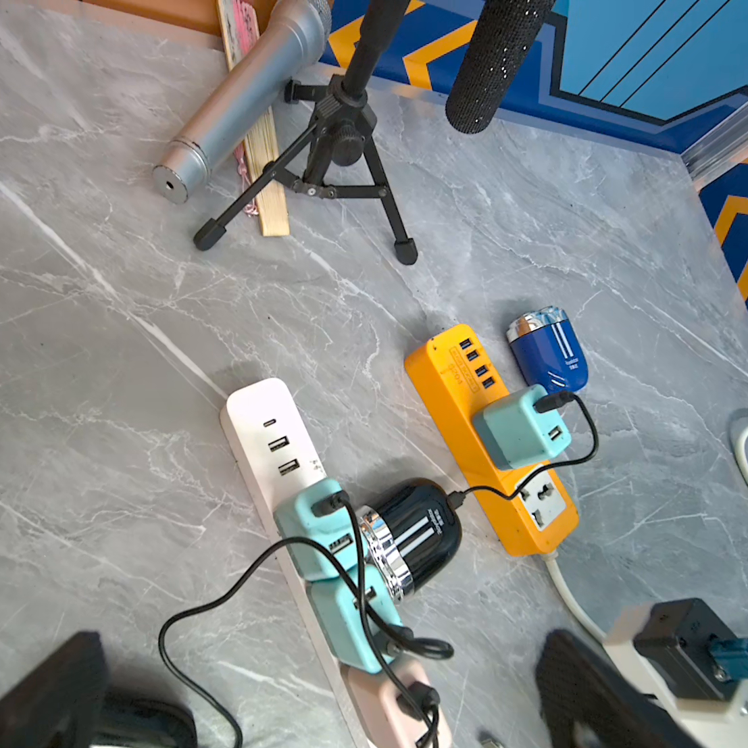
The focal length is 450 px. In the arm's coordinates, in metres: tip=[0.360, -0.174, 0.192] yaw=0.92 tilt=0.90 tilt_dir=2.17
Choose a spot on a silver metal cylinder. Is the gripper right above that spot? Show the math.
Silver metal cylinder: at (288, 48)
Spot straight below the gripper: (210, 613)
Gap right in the image ≈ 0.022 m
Gap up in the image ≈ 0.372 m
Image right, in the arm's axes = (cos(yaw), sin(yaw)) = (cos(0.92), sin(0.92)) = (0.606, 0.796)
Image up, in the arm's axes = (-sin(yaw), cos(yaw)) = (-0.796, 0.606)
Move = gap right × image right + gap up × image up = 0.022 × (0.606, 0.796) + 0.372 × (-0.796, 0.606) = (-0.283, 0.243) m
Target = tip + move = (0.360, -0.174) + (-0.283, 0.243) = (0.077, 0.069) m
Length of the move = √((-0.283)² + 0.243²) = 0.373 m
Lined up (within 0.02 m)? 0.373 ≥ 0.02, so no
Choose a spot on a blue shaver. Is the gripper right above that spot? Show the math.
Blue shaver: at (544, 347)
Spot straight below the gripper: (210, 613)
Gap right in the image ≈ 0.247 m
Gap up in the image ≈ 0.181 m
Image right, in the arm's axes = (cos(yaw), sin(yaw)) = (cos(0.92), sin(0.92)) = (0.606, 0.796)
Image up, in the arm's axes = (-sin(yaw), cos(yaw)) = (-0.796, 0.606)
Move = gap right × image right + gap up × image up = 0.247 × (0.606, 0.796) + 0.181 × (-0.796, 0.606) = (0.006, 0.306) m
Target = tip + move = (0.360, -0.174) + (0.006, 0.306) = (0.366, 0.132) m
Length of the move = √(0.006² + 0.306²) = 0.306 m
Lined up (within 0.02 m)? 0.306 ≥ 0.02, so no
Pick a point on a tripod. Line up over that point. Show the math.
Tripod: at (337, 133)
Spot straight below the gripper: (210, 613)
Gap right in the image ≈ 0.043 m
Gap up in the image ≈ 0.255 m
Image right, in the arm's axes = (cos(yaw), sin(yaw)) = (cos(0.92), sin(0.92)) = (0.606, 0.796)
Image up, in the arm's axes = (-sin(yaw), cos(yaw)) = (-0.796, 0.606)
Move = gap right × image right + gap up × image up = 0.043 × (0.606, 0.796) + 0.255 × (-0.796, 0.606) = (-0.177, 0.189) m
Target = tip + move = (0.360, -0.174) + (-0.177, 0.189) = (0.183, 0.015) m
Length of the move = √((-0.177)² + 0.189²) = 0.259 m
Lined up before moving (within 0.02 m)? 0.259 ≥ 0.02, so no
